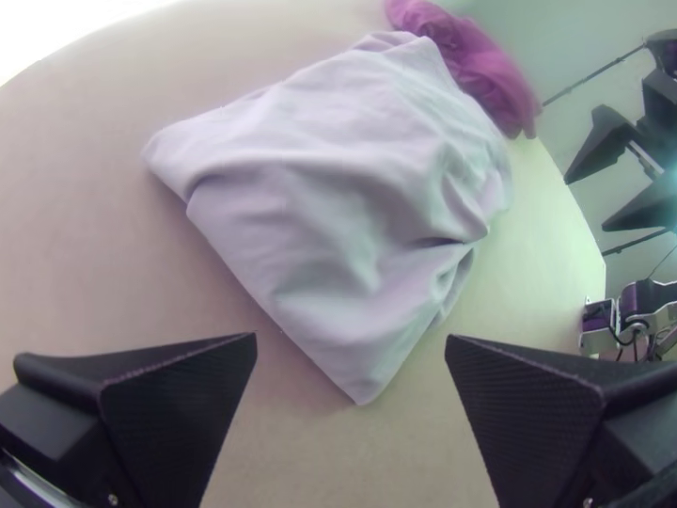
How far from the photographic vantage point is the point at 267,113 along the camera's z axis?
0.556 ft

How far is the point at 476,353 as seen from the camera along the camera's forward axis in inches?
3.31

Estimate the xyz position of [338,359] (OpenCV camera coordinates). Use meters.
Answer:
(0.000, 0.058, 0.172)

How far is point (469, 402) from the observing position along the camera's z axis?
0.281 feet

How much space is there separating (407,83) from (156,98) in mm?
186

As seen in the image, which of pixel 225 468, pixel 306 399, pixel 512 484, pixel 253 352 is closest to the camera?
pixel 512 484

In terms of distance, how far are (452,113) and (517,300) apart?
8.21 inches

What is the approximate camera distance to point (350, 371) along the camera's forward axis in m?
0.178

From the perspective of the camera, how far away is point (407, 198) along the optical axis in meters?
0.180

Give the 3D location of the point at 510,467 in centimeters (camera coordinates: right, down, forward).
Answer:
(4.3, 5.4, 6.1)

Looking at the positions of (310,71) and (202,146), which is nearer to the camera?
(202,146)

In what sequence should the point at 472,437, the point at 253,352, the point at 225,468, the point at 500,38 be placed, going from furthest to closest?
1. the point at 500,38
2. the point at 472,437
3. the point at 225,468
4. the point at 253,352

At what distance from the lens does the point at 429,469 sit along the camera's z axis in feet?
0.665

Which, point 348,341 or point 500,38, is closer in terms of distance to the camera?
point 348,341

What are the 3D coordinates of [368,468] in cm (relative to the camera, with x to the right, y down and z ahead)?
(1.9, 14.3, 18.2)

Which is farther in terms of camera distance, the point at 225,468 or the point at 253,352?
the point at 225,468

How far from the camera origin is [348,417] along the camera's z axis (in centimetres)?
18.8

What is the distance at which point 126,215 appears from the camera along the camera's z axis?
0.158m

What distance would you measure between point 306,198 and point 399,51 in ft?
0.685

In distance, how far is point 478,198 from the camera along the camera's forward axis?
249mm

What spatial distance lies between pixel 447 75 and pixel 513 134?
0.715 ft

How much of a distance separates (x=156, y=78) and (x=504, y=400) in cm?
27.0

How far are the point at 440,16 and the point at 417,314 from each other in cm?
39.7
